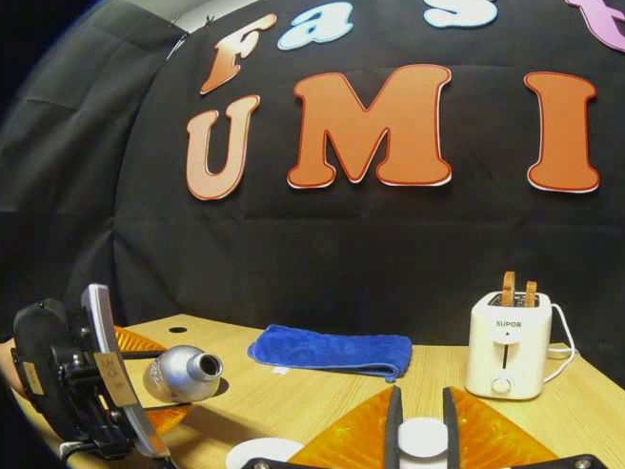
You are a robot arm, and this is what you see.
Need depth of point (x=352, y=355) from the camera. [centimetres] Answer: 57.1 centimetres.
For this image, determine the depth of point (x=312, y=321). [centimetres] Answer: 71.8 centimetres.
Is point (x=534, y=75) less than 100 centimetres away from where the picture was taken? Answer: Yes.
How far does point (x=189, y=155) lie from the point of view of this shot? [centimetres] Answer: 88.3 centimetres.
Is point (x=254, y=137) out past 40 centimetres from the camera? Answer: Yes.
